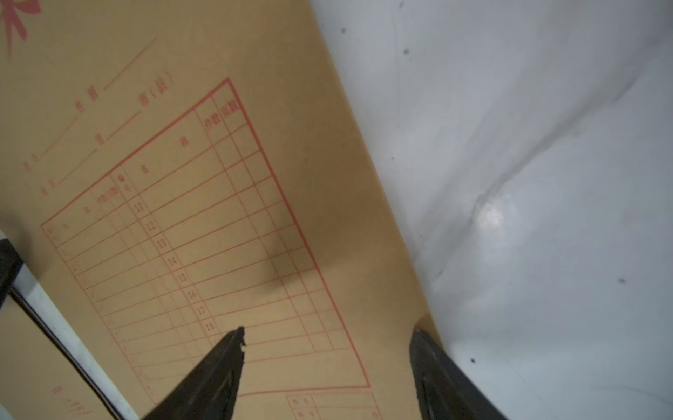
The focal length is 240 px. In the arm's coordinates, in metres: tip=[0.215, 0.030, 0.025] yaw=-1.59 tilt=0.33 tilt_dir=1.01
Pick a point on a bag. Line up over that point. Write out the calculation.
Bag: pixel (218, 181)
Spot straight below the gripper: (337, 320)
Offset right in the picture ≈ -0.055 m
Offset up in the picture ≈ 0.057 m
Picture right, in the arm's axes = (cos(yaw), sin(yaw)) = (cos(-1.59), sin(-1.59)) = (-0.019, -1.000)
Picture up, in the arm's axes = (-sin(yaw), cos(yaw)) = (1.000, -0.019)
Move = offset right × picture right + offset up × picture up = -0.055 × (-0.019, -1.000) + 0.057 × (1.000, -0.019) = (0.058, 0.054) m
New position = tip + move = (0.215, 0.030) + (0.058, 0.054) = (0.273, 0.084) m
Length of the move = √(0.058² + 0.054²) = 0.079 m
Already lined up (within 0.02 m)? 0.079 ≥ 0.02, so no
